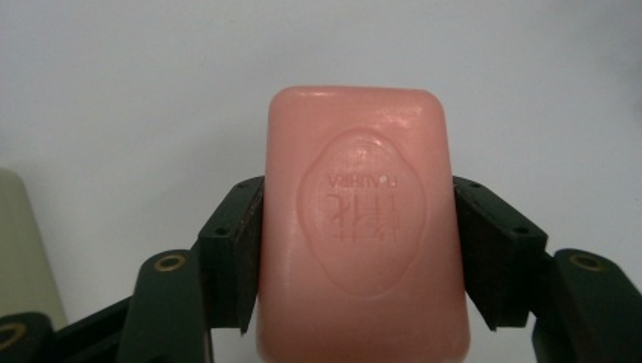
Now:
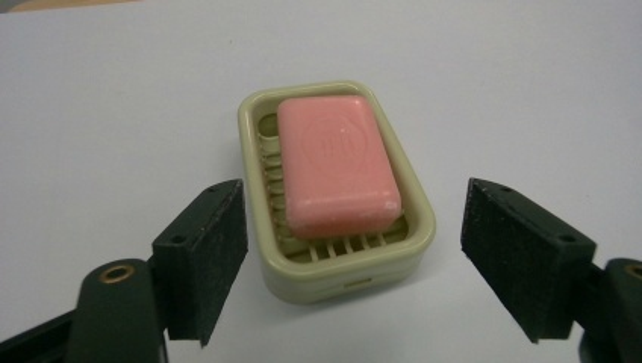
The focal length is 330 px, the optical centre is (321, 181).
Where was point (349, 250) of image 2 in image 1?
out of view
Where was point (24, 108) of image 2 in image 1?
out of view
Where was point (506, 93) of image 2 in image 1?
[235, 70]
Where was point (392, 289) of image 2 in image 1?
out of view
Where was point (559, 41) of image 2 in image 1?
out of view
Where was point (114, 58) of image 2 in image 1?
out of view
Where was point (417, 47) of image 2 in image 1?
[119, 21]
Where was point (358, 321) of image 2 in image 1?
out of view
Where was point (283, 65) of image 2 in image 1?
out of view
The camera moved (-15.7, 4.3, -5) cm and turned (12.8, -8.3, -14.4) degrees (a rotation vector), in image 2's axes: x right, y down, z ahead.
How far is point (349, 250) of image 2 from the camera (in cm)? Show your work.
Same point in image 1: out of view, so can't triangulate
Estimated depth ≈ 15.3 cm
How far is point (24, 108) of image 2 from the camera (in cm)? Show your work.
Same point in image 1: out of view, so can't triangulate
Estimated depth ≈ 23.0 cm
